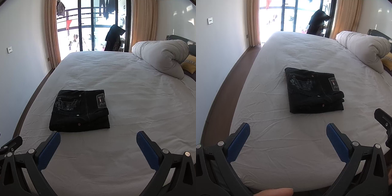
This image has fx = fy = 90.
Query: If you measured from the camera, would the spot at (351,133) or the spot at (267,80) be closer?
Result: The spot at (351,133).
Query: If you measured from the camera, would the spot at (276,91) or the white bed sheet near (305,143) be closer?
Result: The white bed sheet near (305,143).
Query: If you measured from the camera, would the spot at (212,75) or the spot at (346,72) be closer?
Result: The spot at (346,72).
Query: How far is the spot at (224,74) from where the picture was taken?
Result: Roughly 106.4 cm.
